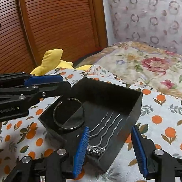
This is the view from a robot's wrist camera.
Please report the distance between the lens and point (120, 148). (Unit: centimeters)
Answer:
16.5 cm.
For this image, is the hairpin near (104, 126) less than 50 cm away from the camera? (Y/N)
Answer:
Y.
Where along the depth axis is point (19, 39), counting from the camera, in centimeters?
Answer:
70.7 cm.
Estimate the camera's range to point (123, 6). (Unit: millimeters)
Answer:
1652 mm.
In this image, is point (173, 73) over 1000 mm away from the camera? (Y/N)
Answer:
N.
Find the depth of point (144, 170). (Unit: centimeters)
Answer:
5.9 cm.
